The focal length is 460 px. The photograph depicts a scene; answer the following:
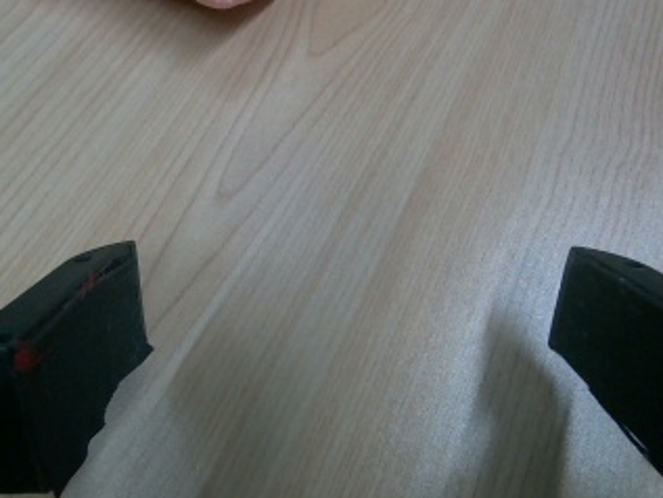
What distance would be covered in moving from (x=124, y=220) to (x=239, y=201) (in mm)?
33

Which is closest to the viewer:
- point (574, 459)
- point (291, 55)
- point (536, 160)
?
point (574, 459)

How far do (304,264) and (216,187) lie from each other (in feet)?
0.115

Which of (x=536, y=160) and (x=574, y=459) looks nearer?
(x=574, y=459)

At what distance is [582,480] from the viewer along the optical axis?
0.095m

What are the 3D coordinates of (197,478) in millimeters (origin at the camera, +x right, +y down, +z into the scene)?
(-29, 49, 96)

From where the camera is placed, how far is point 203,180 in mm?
128

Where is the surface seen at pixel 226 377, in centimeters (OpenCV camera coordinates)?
(-2.5, 3.0, 10.5)

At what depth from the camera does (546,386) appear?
0.103 m

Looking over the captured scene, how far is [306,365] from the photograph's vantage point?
0.106m

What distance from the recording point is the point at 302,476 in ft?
0.315

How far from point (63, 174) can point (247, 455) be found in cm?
9.7

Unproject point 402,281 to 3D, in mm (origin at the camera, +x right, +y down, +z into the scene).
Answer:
(17, 8, 114)

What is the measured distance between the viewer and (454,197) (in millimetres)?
124

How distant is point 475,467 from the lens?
9.6 centimetres

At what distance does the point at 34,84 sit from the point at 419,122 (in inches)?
5.04

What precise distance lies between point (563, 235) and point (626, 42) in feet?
0.246

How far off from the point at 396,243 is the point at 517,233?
0.031 metres

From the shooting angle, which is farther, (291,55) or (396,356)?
(291,55)

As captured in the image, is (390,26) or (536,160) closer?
(536,160)

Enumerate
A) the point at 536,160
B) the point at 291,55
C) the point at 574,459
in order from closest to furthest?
the point at 574,459 → the point at 536,160 → the point at 291,55

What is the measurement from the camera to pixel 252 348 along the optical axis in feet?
0.353

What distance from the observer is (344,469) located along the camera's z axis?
0.096 meters
